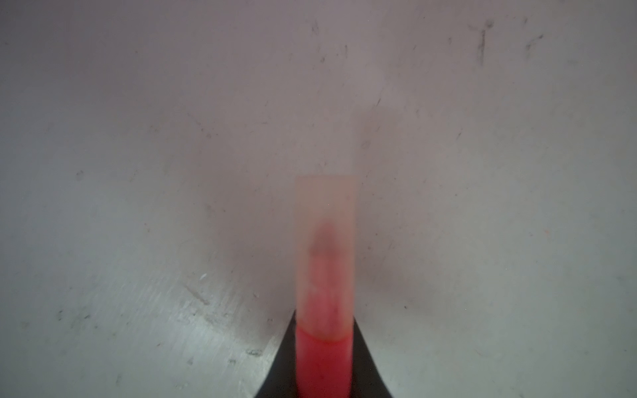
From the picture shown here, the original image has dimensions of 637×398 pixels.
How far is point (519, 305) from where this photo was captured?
0.113m

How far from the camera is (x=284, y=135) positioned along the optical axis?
0.356 feet

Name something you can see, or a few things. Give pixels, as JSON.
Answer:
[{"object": "pale cap", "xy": [325, 241]}]

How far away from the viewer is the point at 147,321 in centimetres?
10.4

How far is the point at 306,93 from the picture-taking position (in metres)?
0.109

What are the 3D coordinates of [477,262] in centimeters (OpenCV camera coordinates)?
(7.9, 3.1, 11.3)

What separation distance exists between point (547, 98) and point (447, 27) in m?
0.063

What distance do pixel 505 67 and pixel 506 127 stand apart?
29mm

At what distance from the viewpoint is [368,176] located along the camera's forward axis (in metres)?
0.111

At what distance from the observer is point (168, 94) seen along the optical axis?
10.6cm

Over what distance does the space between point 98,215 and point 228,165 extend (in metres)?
0.063

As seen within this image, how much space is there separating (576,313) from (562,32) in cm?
13.8

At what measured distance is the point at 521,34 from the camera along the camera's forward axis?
11.7cm

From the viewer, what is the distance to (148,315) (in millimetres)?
104

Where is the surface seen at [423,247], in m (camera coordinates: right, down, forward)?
(0.051, 0.024, 0.111)
